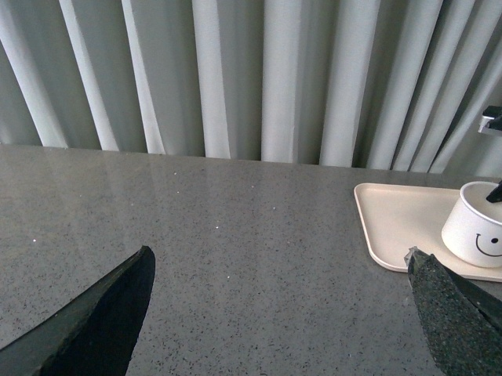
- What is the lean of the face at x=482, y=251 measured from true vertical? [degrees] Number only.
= 4
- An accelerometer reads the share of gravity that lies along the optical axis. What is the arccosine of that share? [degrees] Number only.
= 60
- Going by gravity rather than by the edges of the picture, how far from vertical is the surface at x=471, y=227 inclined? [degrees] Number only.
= 4
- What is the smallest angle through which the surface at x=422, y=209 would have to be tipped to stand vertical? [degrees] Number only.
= 89
